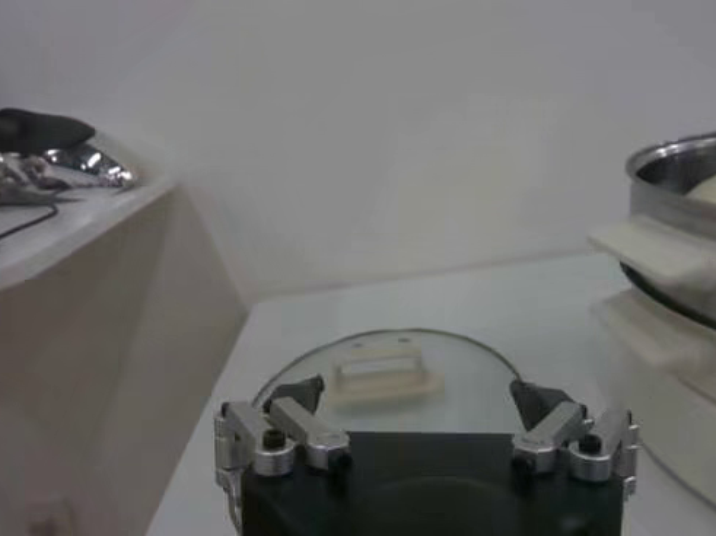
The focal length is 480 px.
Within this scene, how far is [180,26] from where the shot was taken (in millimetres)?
616

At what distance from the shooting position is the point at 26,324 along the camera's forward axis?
2.581 ft

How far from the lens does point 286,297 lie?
2.431ft

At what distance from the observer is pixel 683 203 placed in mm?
265

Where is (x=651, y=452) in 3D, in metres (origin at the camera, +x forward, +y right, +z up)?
(0.368, 0.239, -0.150)

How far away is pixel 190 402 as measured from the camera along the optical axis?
84.2cm

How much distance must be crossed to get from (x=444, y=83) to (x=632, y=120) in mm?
270

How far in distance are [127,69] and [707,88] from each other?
2.531 ft

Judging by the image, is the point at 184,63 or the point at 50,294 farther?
the point at 50,294

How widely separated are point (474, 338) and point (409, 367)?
140mm

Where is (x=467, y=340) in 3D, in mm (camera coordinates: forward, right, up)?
(554, 129, -84)

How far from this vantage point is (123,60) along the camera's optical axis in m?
0.634

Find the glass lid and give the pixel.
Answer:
[384,372]

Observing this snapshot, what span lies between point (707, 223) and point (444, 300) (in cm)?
41.2

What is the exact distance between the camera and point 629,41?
593 mm

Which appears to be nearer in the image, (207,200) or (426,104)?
(426,104)

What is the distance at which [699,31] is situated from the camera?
58.3cm

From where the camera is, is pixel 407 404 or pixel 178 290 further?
pixel 178 290
